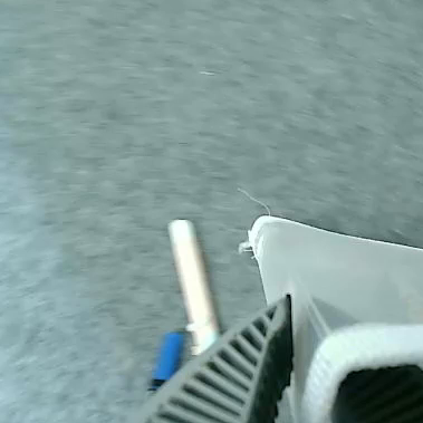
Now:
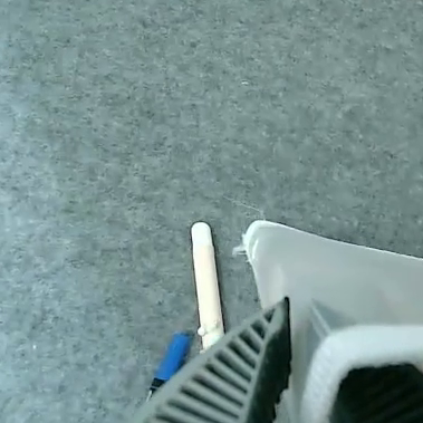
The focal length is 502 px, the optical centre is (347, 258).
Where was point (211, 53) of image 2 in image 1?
[171, 46]
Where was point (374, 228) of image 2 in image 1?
[355, 206]
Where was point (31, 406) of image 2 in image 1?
[37, 417]
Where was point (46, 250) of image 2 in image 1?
[30, 264]
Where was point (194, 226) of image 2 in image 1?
[175, 223]
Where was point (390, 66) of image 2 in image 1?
[353, 37]
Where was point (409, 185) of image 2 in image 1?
[385, 158]
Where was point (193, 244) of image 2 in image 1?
[176, 242]
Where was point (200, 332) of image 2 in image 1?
[191, 327]
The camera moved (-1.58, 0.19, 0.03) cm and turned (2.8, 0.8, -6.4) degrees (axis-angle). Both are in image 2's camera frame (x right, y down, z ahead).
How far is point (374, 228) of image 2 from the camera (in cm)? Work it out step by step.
Same point in image 1: (355, 206)
Lens distortion: small
Corrected for the turn = (355, 206) rotated by (-2.8, -0.8, 6.4) degrees = (352, 231)
Disparity in x = 352 - 374 = -22 px
Pixels from centre = 352 - 347 = 5 px
Depth = (focal length * move right - pixels from centre * move ahead) / disparity = (502 * (-1.58) - 5 * 0.03) / (-22) = (-793.16 - 0.15) / (-22) = -793.31 / (-22) = 36.1 cm
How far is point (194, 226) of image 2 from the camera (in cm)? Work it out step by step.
Same point in image 1: (175, 223)
Lens distortion: small
Corrected for the turn = (175, 223) rotated by (-2.8, -0.8, 6.4) degrees = (171, 228)
Disparity in x = 171 - 194 = -23 px
Pixels from centre = 171 - 347 = -176 px
Depth = (focal length * move right - pixels from centre * move ahead) / disparity = (502 * (-1.58) - (-176) * 0.03) / (-23) = (-793.16 - (-5.28)) / (-23) = -787.88 / (-23) = 34.3 cm
